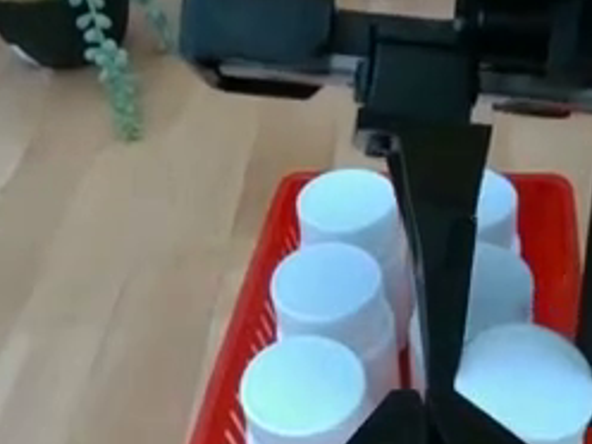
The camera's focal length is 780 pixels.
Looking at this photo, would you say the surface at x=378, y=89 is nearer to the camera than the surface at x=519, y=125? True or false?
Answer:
True.
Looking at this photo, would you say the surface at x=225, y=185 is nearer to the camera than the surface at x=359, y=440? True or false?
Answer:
False.
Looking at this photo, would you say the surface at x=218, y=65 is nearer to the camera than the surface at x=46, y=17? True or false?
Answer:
True.
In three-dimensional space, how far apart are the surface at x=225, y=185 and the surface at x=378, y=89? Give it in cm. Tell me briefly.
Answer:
Straight-line distance, the surface at x=225, y=185 to the surface at x=378, y=89: 24cm.
